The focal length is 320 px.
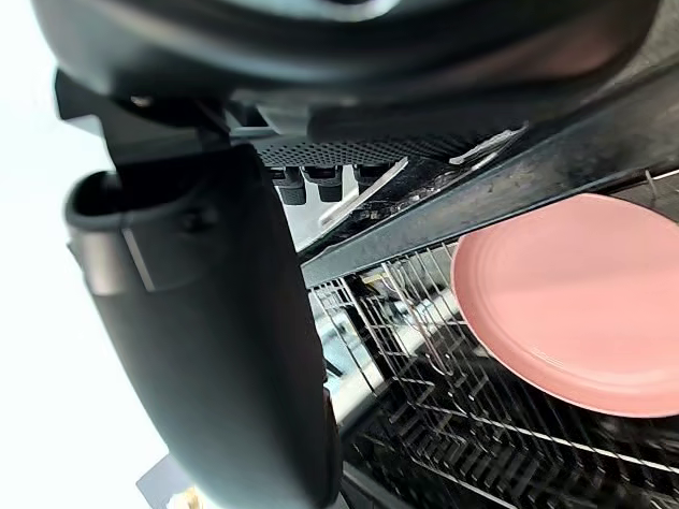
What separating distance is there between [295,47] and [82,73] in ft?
0.10

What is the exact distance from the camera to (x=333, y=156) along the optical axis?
3.49 inches

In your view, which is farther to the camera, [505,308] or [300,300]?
[505,308]

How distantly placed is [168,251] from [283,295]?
2.3 cm

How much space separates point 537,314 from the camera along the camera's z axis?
0.986ft

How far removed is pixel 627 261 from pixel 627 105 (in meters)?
0.21

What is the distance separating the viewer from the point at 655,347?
9.24 inches

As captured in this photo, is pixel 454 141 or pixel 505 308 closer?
pixel 454 141

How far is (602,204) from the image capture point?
0.23m

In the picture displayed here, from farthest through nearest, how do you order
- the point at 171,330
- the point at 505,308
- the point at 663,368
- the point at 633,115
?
the point at 505,308, the point at 663,368, the point at 633,115, the point at 171,330

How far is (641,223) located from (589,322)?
9.7 cm

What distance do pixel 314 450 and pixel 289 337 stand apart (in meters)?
0.03

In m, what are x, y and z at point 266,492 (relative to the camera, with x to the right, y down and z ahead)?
(-0.016, 0.052, 0.071)

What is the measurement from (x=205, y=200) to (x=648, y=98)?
0.316 feet

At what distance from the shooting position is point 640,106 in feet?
0.24

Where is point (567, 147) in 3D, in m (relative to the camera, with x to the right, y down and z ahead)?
(0.062, -0.029, 0.088)

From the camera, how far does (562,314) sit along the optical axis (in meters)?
0.28

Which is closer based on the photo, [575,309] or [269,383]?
[269,383]

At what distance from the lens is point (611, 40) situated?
0.149 ft

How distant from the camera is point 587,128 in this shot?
8.2 centimetres

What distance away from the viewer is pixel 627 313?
24.3 cm

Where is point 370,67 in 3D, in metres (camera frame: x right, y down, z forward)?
(0.004, -0.026, 0.046)

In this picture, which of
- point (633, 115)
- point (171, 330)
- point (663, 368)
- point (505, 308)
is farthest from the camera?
point (505, 308)
